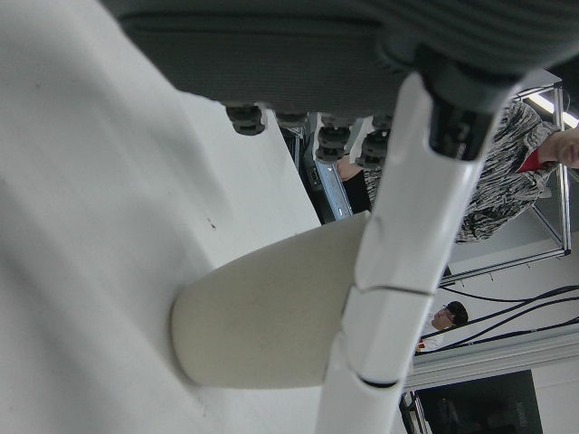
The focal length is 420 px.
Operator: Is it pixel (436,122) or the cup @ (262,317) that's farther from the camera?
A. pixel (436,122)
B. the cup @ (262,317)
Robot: B
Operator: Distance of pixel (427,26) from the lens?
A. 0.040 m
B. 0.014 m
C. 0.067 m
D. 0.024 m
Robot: C
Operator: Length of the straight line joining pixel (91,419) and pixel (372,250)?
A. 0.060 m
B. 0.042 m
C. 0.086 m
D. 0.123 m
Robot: D
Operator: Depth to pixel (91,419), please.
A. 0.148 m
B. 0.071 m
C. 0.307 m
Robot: A
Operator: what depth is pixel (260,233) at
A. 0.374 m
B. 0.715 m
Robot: A
